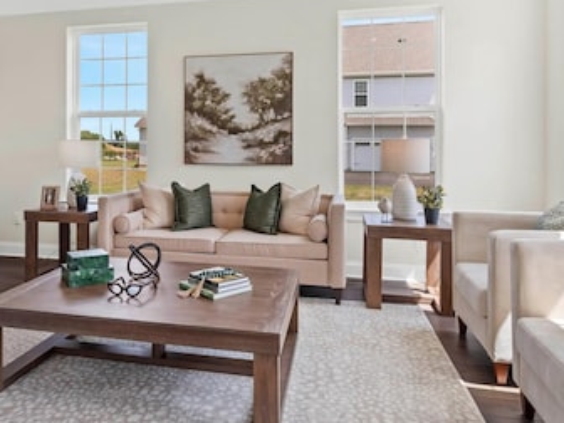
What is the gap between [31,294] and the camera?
95.6 inches

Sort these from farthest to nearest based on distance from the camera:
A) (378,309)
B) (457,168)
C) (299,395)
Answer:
(457,168), (378,309), (299,395)

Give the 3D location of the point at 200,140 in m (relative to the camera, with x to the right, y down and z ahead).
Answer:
(-0.80, -0.70, 4.70)

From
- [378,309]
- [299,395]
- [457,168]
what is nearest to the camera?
[299,395]

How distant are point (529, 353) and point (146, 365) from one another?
1.73 m

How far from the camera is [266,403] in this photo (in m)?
2.15

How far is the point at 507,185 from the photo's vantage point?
4.56 m

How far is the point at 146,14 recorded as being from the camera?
461cm

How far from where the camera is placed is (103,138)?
16.2ft

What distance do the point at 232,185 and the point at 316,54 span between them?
1451 mm

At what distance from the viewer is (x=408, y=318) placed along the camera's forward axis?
12.1 ft

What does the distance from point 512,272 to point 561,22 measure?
8.73 ft

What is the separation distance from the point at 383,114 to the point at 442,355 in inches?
90.1

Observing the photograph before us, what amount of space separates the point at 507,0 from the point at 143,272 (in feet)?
12.3

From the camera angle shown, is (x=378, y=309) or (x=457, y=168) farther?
(x=457, y=168)

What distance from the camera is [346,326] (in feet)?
11.3

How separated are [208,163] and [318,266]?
60.9 inches

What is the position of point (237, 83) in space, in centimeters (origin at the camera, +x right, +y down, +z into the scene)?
(-43, -123, 460)

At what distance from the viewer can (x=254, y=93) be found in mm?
4594

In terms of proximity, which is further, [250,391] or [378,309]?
[378,309]

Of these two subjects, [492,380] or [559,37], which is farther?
[559,37]

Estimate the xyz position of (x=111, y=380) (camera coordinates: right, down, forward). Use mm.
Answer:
(-867, 840, 2522)

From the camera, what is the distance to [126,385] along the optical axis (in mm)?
2482
